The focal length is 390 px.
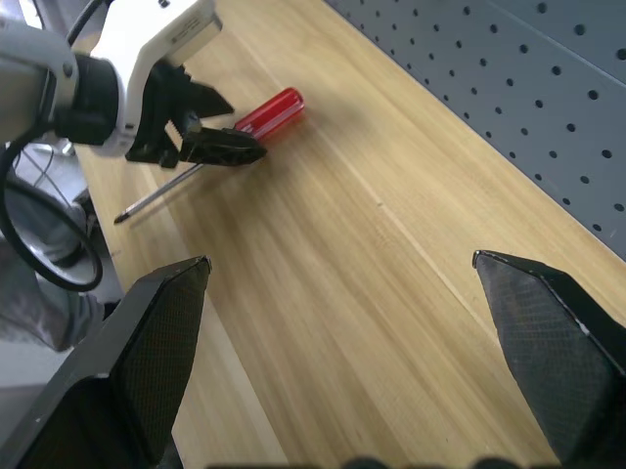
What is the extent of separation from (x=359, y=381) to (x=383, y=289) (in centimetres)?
5.8

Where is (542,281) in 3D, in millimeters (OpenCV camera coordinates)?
(47, 10, 76)

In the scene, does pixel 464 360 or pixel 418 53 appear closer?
pixel 464 360

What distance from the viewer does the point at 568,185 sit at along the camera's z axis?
0.809ft

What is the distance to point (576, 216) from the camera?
0.254 meters

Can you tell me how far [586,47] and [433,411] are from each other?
207mm

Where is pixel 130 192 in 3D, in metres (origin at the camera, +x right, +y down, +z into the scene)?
(-0.147, -0.034, 0.319)

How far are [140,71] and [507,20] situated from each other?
0.700 feet

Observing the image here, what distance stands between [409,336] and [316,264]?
7.5 cm

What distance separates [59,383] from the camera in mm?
58

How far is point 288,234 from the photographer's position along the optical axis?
27.6cm

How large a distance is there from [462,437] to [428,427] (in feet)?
0.058

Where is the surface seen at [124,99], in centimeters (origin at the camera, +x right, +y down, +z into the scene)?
(-10.3, -7.6, 21.5)

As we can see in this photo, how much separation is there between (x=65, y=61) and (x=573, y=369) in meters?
0.244

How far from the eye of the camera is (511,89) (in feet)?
0.815

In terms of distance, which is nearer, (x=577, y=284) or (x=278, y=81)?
(x=577, y=284)

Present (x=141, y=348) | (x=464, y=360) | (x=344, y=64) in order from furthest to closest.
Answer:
(x=344, y=64) → (x=464, y=360) → (x=141, y=348)

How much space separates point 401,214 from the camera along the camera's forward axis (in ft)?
0.889

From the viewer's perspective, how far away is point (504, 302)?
0.091 m

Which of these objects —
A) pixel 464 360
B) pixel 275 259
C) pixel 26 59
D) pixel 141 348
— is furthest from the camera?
pixel 275 259

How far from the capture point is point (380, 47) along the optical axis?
1.167 ft

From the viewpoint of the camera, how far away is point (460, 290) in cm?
24.2

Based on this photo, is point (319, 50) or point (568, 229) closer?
point (568, 229)
